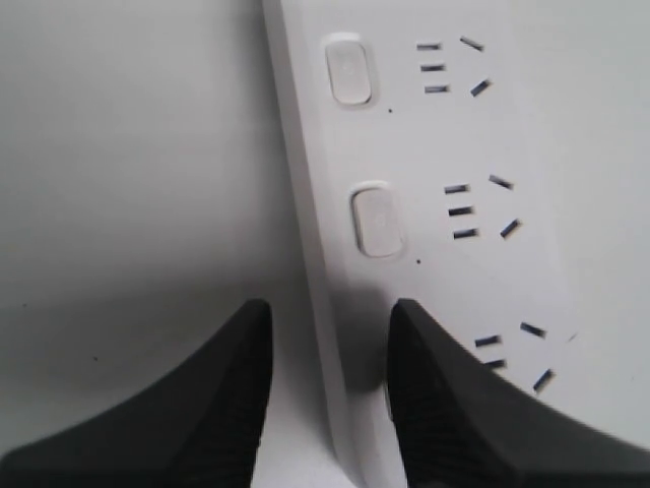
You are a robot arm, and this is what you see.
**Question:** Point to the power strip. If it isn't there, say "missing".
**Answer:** column 447, row 133

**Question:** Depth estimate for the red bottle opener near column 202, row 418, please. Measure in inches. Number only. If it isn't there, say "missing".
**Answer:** missing

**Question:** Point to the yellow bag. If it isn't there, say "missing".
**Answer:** missing

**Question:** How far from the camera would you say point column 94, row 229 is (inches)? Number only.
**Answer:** 5.5

